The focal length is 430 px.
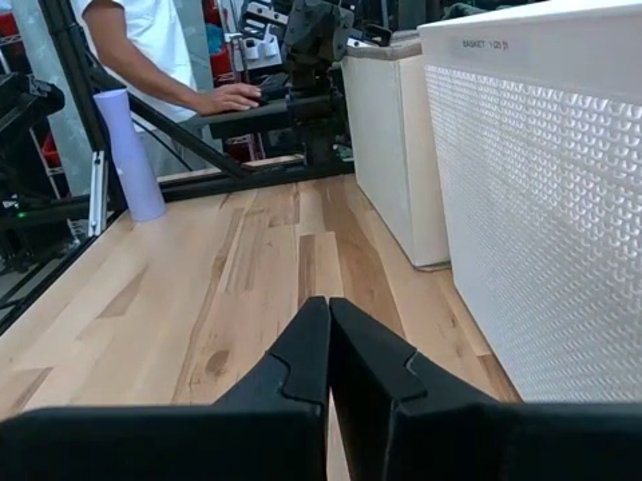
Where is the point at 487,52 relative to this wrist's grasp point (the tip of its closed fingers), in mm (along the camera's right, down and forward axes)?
(75, -108, 103)

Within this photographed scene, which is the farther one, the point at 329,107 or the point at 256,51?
the point at 256,51

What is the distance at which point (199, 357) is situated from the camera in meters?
0.364

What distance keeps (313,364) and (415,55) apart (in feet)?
1.078

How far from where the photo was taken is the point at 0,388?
14.13 inches

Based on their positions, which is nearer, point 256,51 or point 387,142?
point 387,142

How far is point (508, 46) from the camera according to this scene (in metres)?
0.190

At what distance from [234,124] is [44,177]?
1.972 metres

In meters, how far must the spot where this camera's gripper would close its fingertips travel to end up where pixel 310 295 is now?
0.321

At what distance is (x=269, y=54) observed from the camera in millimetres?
2728

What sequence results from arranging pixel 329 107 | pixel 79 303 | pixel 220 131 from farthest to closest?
pixel 220 131, pixel 329 107, pixel 79 303

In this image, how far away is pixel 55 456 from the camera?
0.108 ft

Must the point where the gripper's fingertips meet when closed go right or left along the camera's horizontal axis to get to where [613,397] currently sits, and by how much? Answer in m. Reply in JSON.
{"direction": "right", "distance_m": 0.113}

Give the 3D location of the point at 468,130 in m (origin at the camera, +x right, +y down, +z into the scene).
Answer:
(0.087, -0.066, 0.266)

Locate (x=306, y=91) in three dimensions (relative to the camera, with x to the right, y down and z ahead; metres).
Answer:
(-0.023, -0.230, 0.673)

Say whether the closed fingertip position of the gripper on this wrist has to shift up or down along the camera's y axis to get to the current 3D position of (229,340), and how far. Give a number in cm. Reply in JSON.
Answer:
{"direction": "down", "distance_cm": 6.9}

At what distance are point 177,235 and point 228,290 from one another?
19.9 cm

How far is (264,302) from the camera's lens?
42.8 centimetres

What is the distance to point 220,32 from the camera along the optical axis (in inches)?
91.32

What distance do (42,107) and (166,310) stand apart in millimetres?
707

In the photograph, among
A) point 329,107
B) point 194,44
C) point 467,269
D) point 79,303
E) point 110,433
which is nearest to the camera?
point 110,433

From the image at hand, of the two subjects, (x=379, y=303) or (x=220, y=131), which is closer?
(x=379, y=303)

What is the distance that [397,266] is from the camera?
17.93 inches

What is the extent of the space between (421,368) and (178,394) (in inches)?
11.89

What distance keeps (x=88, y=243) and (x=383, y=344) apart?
2.188ft

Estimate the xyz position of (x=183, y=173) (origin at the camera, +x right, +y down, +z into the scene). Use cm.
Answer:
(-28.3, -13.9, 87.9)

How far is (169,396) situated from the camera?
32.6 cm
